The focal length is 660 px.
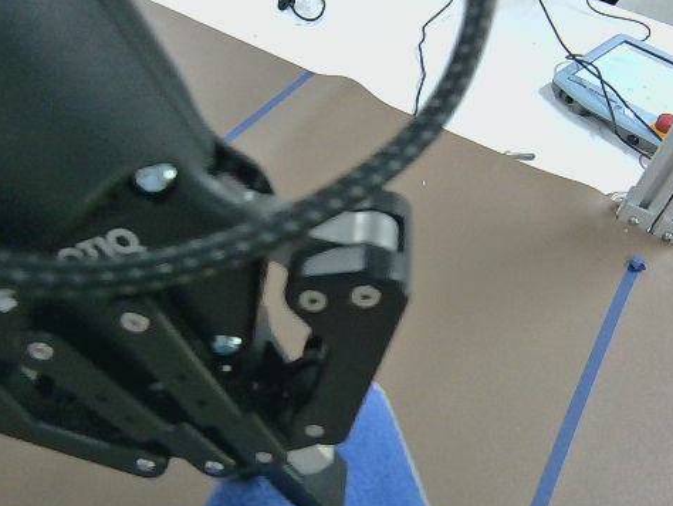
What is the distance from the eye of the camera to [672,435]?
1.600ft

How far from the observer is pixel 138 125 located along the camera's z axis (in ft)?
0.328

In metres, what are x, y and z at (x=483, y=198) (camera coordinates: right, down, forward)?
(0.143, -0.053, 0.645)

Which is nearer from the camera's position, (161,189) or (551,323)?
(161,189)

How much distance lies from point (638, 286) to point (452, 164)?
21.0 cm

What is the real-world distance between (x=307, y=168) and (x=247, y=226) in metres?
0.548

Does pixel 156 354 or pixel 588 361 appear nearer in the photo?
pixel 156 354

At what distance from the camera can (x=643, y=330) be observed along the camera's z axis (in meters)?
0.553

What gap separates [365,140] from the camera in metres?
0.687

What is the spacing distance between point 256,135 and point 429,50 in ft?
1.532

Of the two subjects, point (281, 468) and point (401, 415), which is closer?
point (281, 468)

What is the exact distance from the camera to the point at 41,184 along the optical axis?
97mm

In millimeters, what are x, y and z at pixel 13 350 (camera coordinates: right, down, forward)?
(-61, 18, 121)

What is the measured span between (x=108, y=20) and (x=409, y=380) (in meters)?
0.425

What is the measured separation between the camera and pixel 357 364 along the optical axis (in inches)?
4.94

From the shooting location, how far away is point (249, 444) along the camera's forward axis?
0.148 meters

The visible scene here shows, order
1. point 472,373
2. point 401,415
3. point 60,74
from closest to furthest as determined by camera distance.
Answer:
1. point 60,74
2. point 401,415
3. point 472,373

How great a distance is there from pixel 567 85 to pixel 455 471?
686mm

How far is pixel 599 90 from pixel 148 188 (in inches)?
37.81

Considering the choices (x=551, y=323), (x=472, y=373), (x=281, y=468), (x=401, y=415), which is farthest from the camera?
(x=551, y=323)

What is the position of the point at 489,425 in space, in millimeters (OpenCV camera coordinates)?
(110, 125, 475)

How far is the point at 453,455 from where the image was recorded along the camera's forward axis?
1.494ft

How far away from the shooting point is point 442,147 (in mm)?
696
